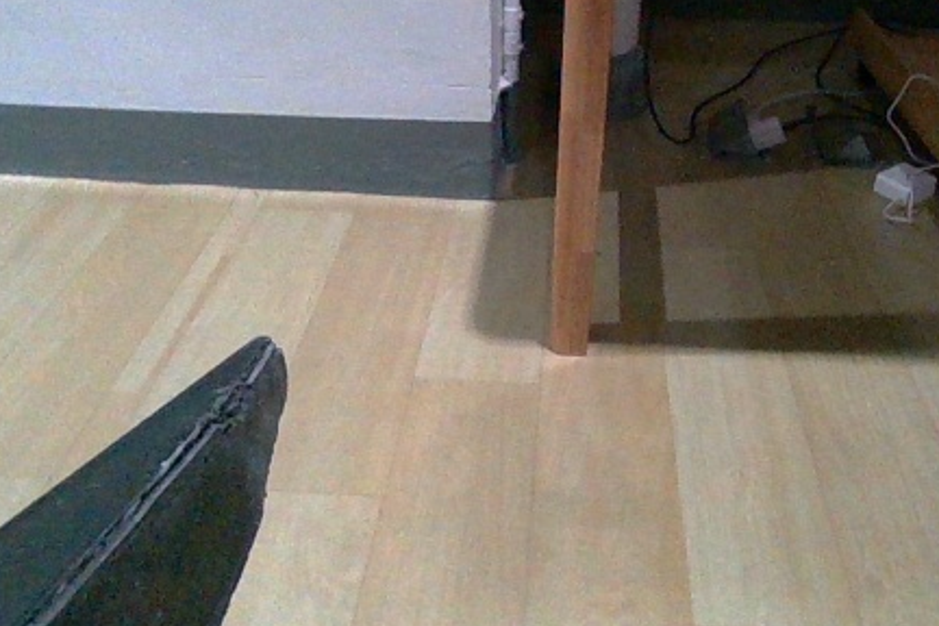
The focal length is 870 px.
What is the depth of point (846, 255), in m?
1.023
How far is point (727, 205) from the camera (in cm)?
110.6
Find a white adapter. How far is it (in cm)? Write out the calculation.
Position in the image: (903, 183)
Opposite edges: (877, 174), (931, 195)
Size in pixels = sqrt((931 - 877)^2 + (195 - 174)^2) = 58 px
Actual size: about 7.3 cm
Depth = focal length * actual size / size in pixels = 870 * 7.3 / 58 = 109.5 cm
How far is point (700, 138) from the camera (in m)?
1.257
